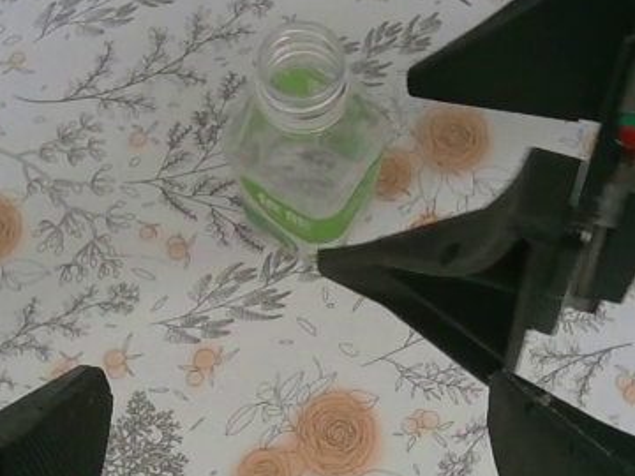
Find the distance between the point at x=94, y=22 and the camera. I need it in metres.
Looks like 0.410 metres.
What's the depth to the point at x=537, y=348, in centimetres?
Approximately 36.0 centimetres.
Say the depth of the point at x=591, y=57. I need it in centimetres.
25.1 centimetres or so.
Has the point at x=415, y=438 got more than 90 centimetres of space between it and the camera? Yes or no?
no
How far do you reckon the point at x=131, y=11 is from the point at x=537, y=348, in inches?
Roughly 11.7 inches in a straight line.
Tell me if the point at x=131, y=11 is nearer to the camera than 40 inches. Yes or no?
yes
